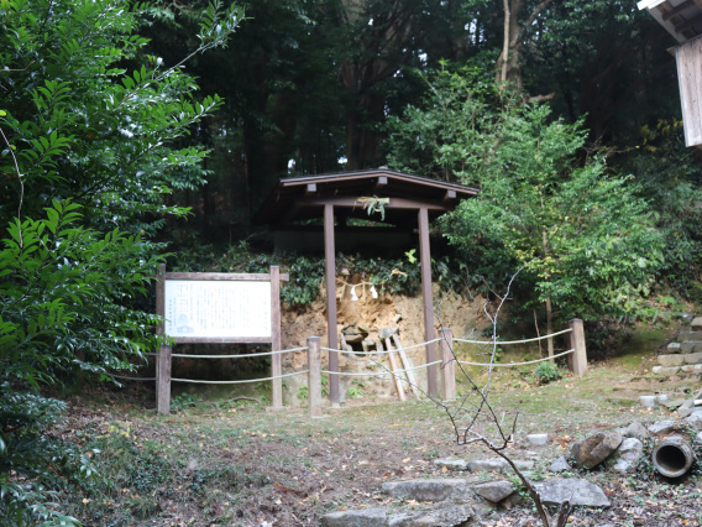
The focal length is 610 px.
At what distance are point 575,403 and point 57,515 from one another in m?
7.03

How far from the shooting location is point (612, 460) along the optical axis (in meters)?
5.72

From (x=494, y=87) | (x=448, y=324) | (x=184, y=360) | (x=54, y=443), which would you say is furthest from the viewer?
(x=494, y=87)

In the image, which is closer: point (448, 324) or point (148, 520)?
point (148, 520)

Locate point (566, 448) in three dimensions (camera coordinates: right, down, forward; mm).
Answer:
(2207, 1891, 6276)

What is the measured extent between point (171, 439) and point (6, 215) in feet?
11.7

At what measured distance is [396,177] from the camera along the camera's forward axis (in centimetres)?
1004

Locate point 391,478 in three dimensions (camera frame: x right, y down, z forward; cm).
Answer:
(39, 207, 592)

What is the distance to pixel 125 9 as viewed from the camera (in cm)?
477

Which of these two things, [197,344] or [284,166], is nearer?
[197,344]

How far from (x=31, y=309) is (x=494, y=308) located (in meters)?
10.3

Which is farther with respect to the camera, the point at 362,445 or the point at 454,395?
the point at 454,395

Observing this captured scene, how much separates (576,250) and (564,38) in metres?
7.06

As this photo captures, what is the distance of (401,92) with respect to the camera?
53.6 feet

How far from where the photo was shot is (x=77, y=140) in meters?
3.93

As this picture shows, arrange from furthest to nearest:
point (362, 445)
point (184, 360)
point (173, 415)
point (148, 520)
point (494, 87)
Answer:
point (494, 87), point (184, 360), point (173, 415), point (362, 445), point (148, 520)

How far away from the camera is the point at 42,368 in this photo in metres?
3.92

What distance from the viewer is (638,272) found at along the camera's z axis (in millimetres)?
10668

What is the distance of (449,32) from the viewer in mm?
16614

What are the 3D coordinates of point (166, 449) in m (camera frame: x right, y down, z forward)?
(-1.91, 1.93, 6.37)

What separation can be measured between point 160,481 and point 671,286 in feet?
38.4

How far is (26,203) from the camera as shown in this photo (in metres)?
3.95

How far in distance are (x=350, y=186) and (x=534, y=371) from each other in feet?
15.5
